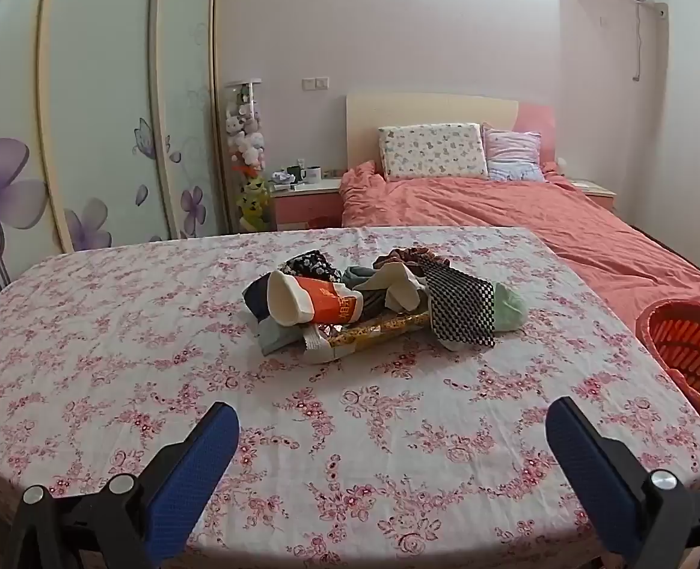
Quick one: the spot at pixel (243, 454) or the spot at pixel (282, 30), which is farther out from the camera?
spot at pixel (282, 30)
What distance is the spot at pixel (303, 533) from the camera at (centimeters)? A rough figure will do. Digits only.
20
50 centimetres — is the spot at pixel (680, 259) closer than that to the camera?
nope
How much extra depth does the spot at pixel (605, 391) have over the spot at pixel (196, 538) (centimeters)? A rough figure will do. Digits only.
9
